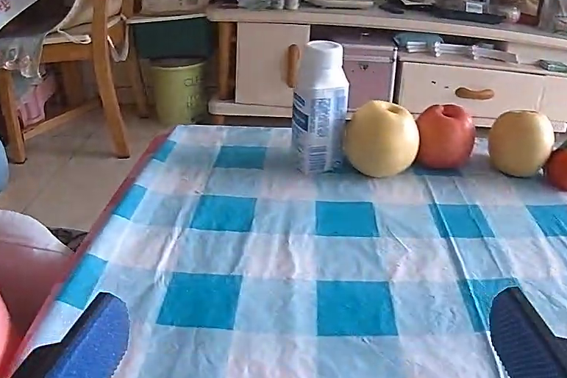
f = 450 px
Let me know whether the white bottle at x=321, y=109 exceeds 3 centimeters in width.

Yes

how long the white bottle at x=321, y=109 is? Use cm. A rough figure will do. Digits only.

14

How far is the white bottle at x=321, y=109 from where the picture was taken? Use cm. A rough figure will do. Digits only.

45

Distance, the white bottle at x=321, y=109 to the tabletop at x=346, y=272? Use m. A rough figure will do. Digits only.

0.17

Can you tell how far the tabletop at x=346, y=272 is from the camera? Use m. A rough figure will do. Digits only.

0.35

